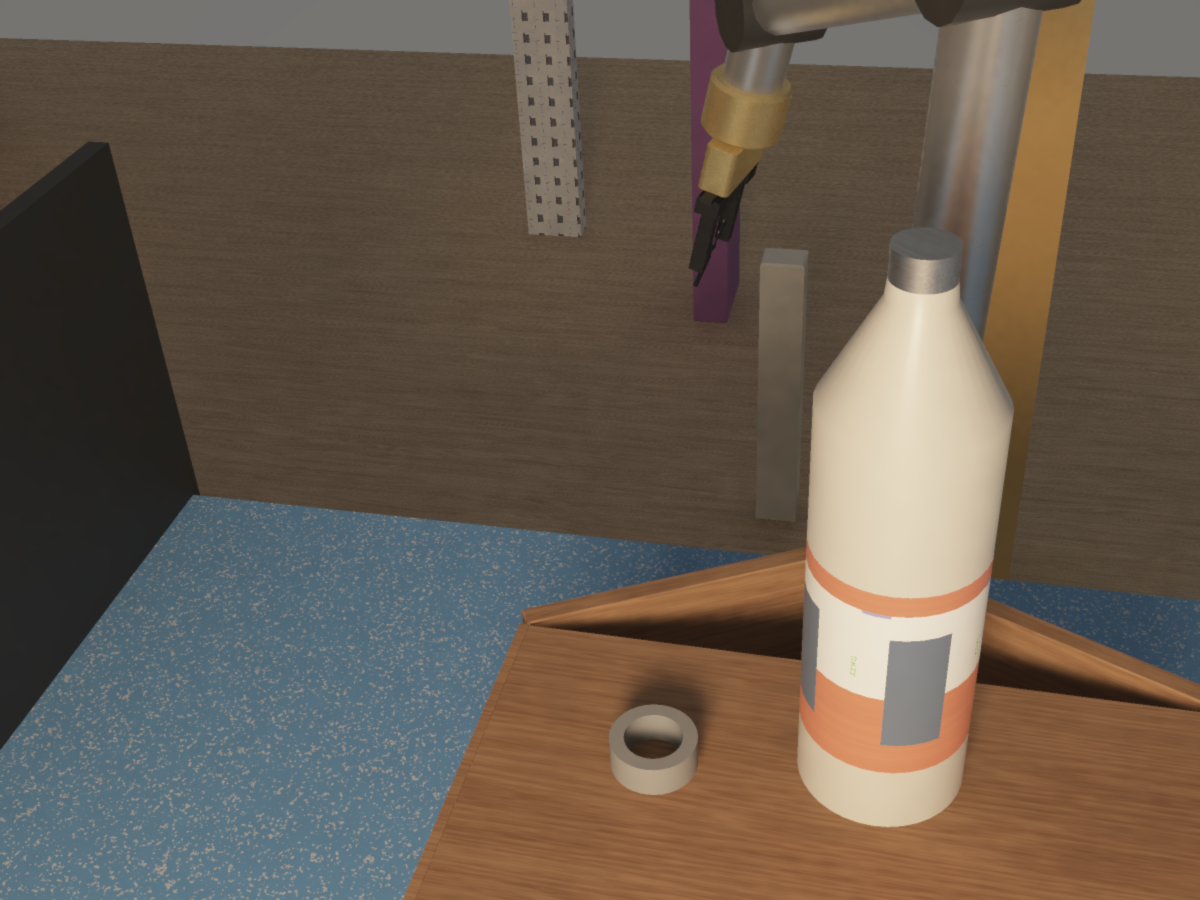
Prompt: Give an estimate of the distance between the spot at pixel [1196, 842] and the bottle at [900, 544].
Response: Around 24.5 centimetres.

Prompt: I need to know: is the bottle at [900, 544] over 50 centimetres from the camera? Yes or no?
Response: yes

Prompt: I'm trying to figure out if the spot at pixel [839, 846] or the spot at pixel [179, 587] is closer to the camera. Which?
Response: The spot at pixel [839, 846] sits closer.

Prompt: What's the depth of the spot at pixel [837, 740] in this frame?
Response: Estimated at 71.8 centimetres.

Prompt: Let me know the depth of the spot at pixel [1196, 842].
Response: About 72.1 centimetres.

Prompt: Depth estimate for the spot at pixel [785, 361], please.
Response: I'd estimate 267.7 centimetres.

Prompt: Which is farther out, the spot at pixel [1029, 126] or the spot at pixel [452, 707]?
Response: The spot at pixel [1029, 126], it's more distant.

